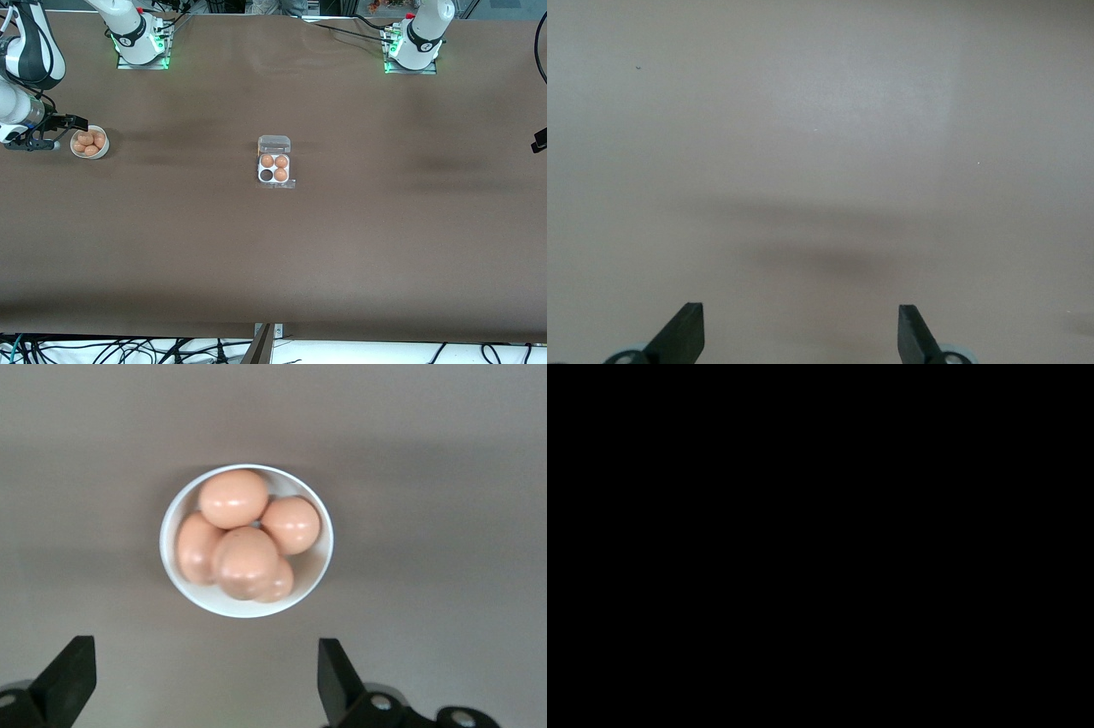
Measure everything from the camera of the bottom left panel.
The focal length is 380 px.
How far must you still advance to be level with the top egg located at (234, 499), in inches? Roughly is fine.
The forward offset of the top egg located at (234, 499) from the gripper's fingertips along the tool axis is 3 inches.
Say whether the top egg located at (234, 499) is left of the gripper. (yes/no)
No
